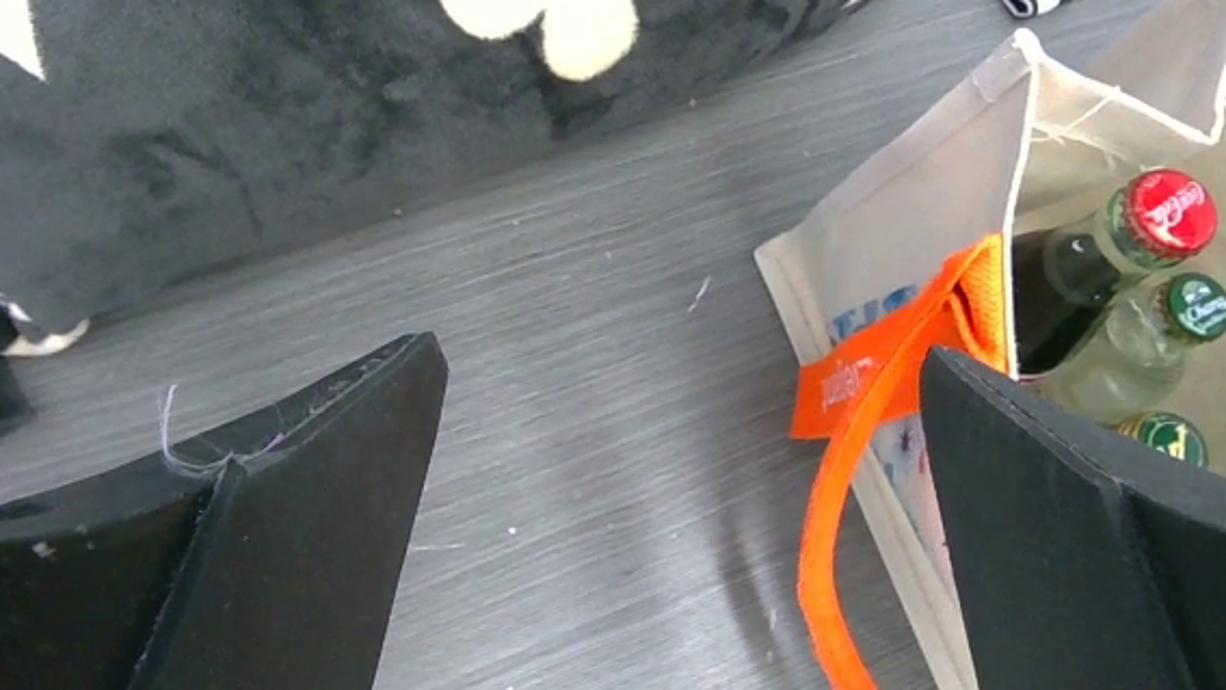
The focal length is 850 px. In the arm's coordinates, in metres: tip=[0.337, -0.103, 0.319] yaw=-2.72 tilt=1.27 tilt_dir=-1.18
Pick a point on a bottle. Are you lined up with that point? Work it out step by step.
Bottle: at (1155, 223)
Where the gripper would land if it went straight down: (631, 519)
Offset right in the image ~ 0.142 m
Offset up in the image ~ 0.061 m
Image right, in the arm's axes = (cos(yaw), sin(yaw)) = (cos(-2.72), sin(-2.72)) = (-0.912, -0.409)
Image up, in the arm's axes = (-sin(yaw), cos(yaw)) = (0.409, -0.912)
Move = offset right * image right + offset up * image up = 0.142 * (-0.912, -0.409) + 0.061 * (0.409, -0.912) = (-0.105, -0.114) m
New position = tip + move = (0.337, -0.103) + (-0.105, -0.114) = (0.232, -0.217) m
Distance to move = sqrt((-0.105)**2 + (-0.114)**2) = 0.155 m
Lined up (within 0.02 m)? 0.155 >= 0.02, so no
